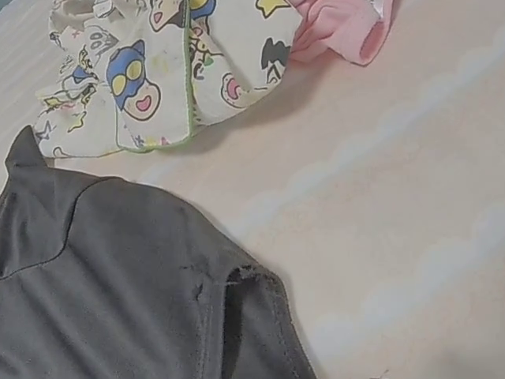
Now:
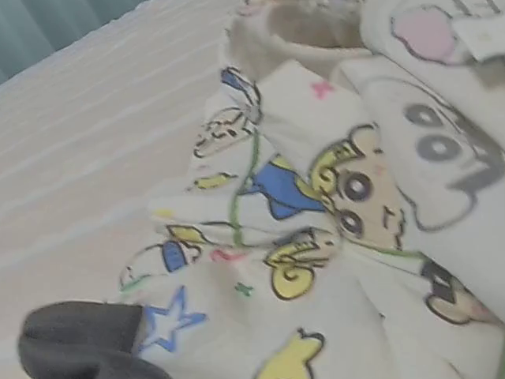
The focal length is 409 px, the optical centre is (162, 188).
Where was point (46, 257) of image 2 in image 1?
[2, 140]
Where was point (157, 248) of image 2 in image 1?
[43, 111]
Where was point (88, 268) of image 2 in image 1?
hidden
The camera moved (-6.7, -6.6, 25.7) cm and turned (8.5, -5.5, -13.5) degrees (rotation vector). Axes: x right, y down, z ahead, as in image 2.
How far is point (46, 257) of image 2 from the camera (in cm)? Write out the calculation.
In image 1: (2, 140)
Lens distortion: too large to triangulate
Depth by eye ≈ 24.4 cm
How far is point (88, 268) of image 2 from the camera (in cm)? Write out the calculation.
In image 1: hidden, so can't triangulate
Depth by eye ≈ 21.4 cm
